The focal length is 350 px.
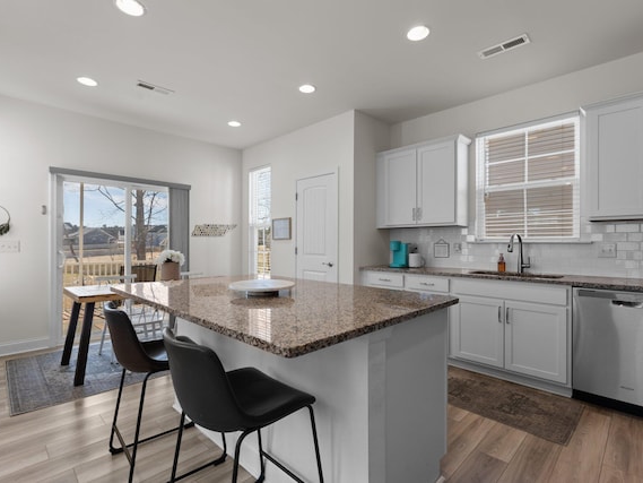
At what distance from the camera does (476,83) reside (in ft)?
10.9

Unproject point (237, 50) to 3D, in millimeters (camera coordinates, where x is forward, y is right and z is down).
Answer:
(2756, -668, -1524)

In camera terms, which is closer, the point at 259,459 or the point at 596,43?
the point at 259,459

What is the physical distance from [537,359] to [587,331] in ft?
1.40

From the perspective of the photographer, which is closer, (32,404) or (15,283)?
(32,404)

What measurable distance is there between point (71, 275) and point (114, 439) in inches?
109

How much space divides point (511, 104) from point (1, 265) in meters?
5.56

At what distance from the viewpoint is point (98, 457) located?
195 centimetres

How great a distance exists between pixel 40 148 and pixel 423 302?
450 centimetres

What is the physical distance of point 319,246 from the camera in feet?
14.3

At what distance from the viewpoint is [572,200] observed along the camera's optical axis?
10.5 ft

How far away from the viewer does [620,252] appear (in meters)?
2.91

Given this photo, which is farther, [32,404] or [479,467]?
[32,404]

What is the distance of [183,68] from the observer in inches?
120

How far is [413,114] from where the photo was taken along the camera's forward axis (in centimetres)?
413

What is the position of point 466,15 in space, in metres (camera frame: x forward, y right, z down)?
(2.35, 0.98, -1.53)

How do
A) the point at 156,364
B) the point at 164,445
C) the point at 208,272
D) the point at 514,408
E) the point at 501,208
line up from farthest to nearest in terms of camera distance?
1. the point at 208,272
2. the point at 501,208
3. the point at 514,408
4. the point at 164,445
5. the point at 156,364

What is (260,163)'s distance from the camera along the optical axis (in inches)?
210

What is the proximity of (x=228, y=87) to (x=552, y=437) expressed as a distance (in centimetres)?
382

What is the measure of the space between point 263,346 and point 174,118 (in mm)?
4090

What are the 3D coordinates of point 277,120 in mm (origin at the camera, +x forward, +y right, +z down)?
(4346, -555, -1519)

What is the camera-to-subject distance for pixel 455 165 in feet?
11.8

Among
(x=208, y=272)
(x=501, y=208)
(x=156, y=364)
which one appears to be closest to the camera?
(x=156, y=364)
